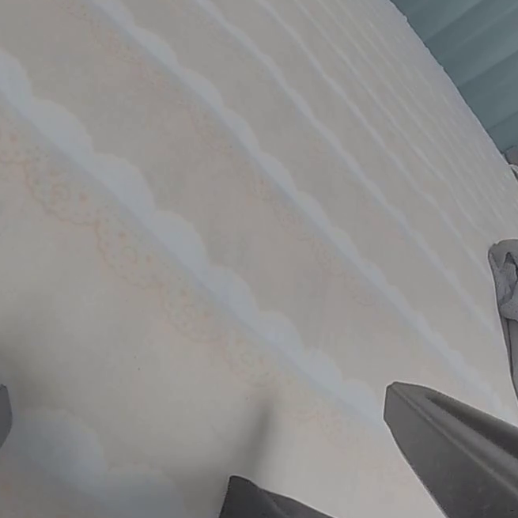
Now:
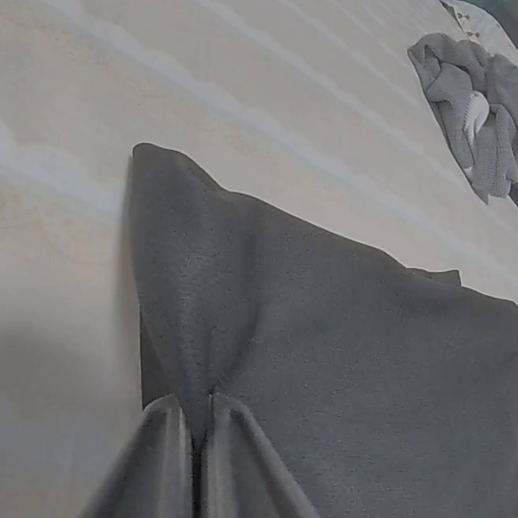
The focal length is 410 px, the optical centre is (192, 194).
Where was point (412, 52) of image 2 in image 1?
[492, 254]
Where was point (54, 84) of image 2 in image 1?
[164, 380]
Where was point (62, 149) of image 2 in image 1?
[160, 474]
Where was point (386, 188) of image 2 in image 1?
hidden
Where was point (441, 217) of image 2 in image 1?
hidden
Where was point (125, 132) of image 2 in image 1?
[228, 443]
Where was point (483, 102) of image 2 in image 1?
out of view
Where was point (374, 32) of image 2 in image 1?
[465, 234]
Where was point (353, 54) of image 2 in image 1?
[446, 275]
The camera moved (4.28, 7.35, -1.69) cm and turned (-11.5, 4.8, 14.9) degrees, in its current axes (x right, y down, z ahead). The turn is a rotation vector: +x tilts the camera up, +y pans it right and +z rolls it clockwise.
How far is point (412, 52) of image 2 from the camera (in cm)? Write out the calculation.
In image 1: (492, 254)
Lens distortion: too large to triangulate
Estimated depth ≈ 46.1 cm
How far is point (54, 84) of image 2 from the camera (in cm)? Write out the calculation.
In image 1: (164, 380)
Lens distortion: too large to triangulate
Estimated depth ≈ 14.2 cm
